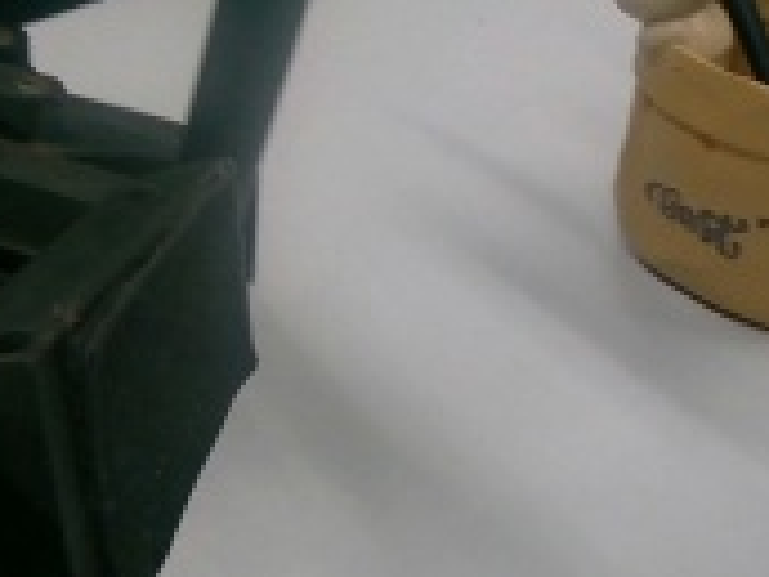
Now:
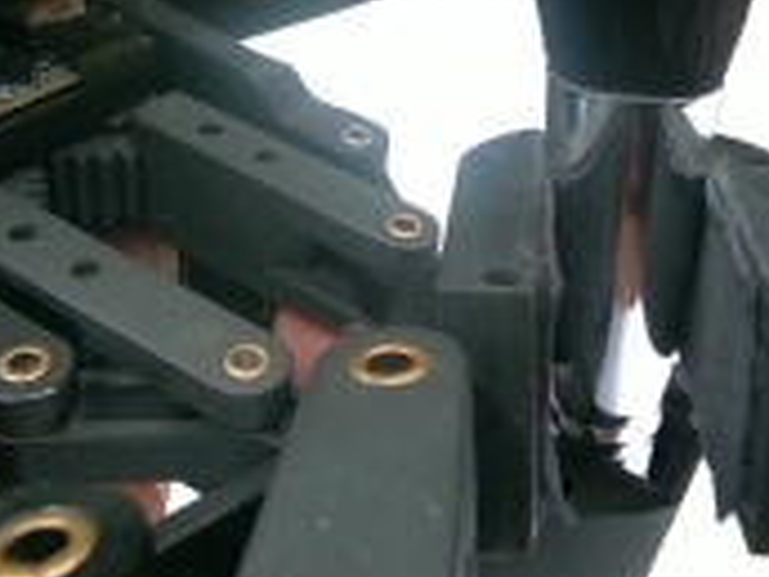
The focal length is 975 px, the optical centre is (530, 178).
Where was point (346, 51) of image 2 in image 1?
[103, 42]
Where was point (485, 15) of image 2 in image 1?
out of view
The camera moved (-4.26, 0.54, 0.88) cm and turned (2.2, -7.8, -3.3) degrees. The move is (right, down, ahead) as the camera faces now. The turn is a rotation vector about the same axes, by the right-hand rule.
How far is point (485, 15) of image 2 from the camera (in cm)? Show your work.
In image 1: out of view, so can't triangulate
Estimated depth ≈ 47.4 cm
